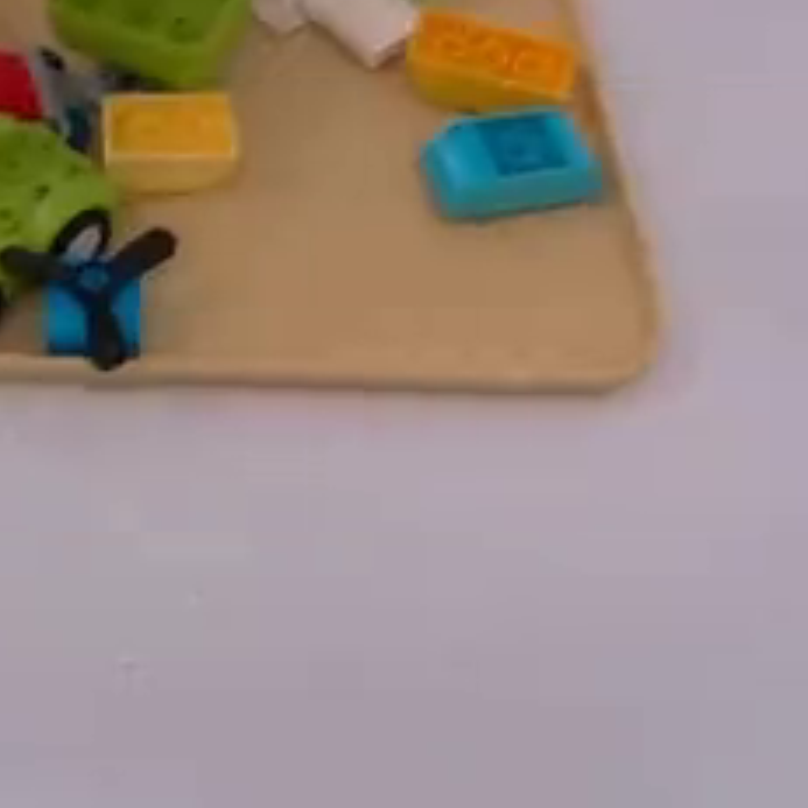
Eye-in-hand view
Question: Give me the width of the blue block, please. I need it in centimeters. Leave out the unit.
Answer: 4.0

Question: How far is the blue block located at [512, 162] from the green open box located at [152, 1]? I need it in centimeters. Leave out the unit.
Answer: 15.4

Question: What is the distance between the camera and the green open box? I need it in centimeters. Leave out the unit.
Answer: 54.5

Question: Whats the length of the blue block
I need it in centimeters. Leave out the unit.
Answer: 6.4

